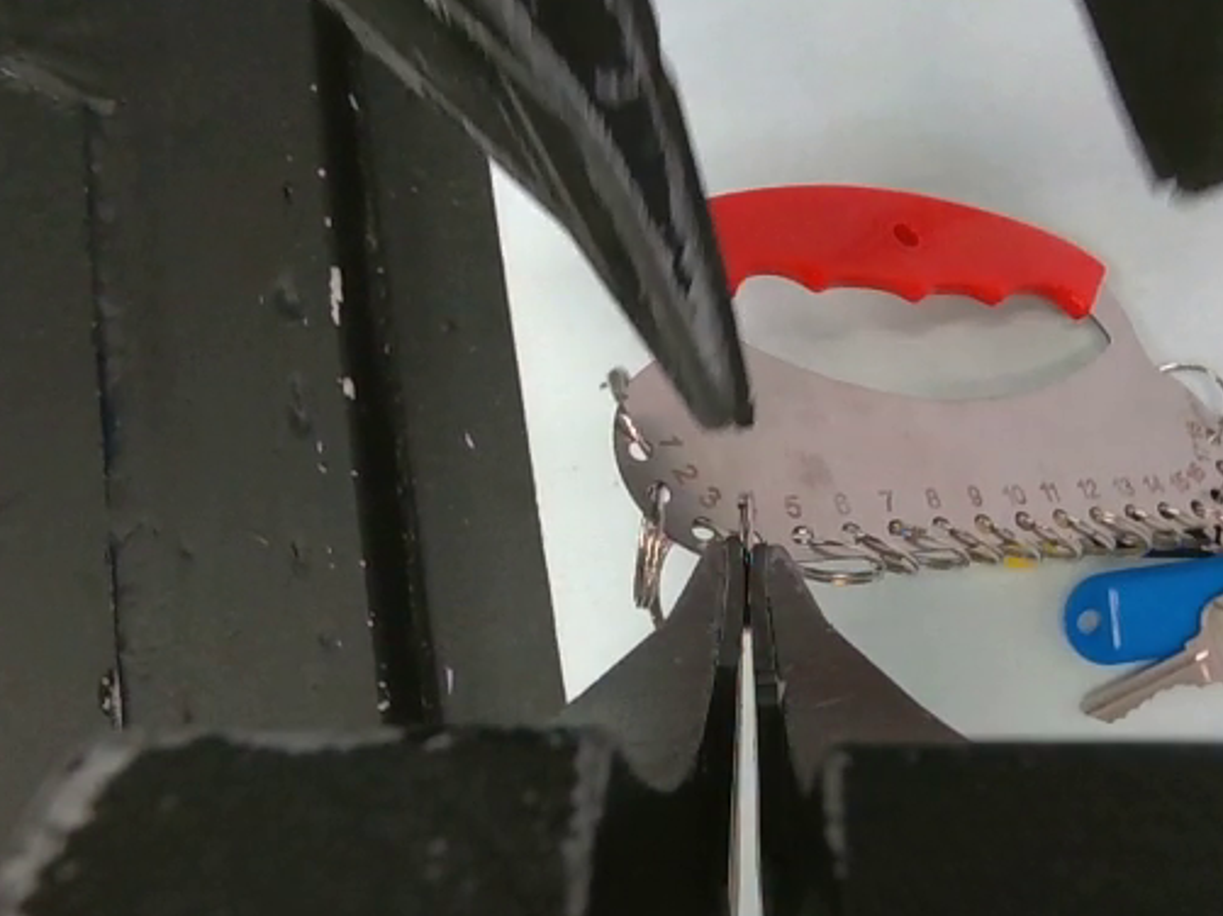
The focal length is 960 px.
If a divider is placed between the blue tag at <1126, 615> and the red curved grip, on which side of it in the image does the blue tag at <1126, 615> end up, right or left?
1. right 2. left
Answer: 1
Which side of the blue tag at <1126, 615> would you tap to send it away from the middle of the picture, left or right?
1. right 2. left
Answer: 2
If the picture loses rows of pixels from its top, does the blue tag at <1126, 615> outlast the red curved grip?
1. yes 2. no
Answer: 1
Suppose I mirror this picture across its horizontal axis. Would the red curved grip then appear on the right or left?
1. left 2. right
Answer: 2
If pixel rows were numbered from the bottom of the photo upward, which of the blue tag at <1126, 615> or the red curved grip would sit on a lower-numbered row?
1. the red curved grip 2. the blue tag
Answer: 2
